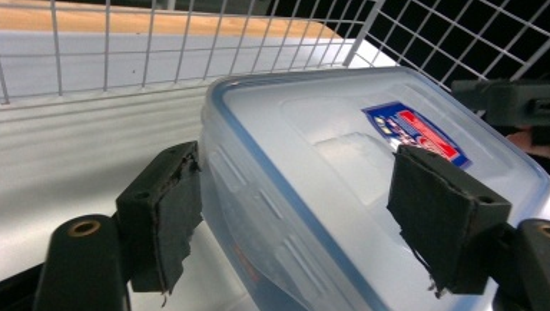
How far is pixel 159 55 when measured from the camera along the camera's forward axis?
0.272m

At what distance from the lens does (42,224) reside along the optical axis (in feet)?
0.428

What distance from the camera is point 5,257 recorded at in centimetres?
11.7

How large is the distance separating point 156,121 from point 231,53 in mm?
154

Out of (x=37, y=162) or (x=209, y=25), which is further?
(x=209, y=25)

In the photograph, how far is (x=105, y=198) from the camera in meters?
0.150

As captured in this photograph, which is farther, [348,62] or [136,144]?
[348,62]

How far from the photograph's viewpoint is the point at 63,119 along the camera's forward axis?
17.2 cm

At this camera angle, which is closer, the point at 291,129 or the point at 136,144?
the point at 291,129

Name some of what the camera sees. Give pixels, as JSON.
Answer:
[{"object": "container", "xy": [308, 198]}]

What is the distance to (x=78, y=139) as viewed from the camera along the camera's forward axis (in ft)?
0.547

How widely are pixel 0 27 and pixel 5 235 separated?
18.4 centimetres

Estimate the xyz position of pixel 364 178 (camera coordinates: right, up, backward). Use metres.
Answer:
(0.033, -0.008, -0.114)

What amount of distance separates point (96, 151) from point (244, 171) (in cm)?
10.4

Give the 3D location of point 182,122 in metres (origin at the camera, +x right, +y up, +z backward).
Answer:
(-0.062, 0.022, -0.208)

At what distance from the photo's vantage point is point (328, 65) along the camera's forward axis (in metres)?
0.389

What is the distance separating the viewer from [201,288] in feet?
0.455

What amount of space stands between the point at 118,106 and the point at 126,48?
95mm
